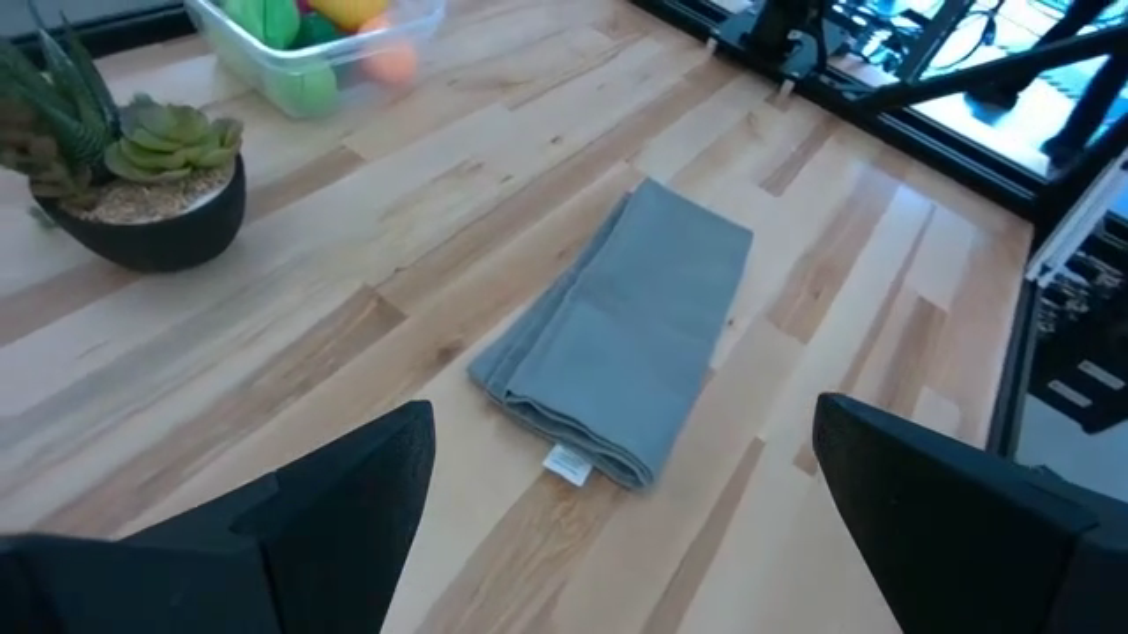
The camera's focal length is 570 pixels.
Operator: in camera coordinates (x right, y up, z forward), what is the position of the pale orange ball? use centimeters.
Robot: (-15.4, 22.2, 48.8)
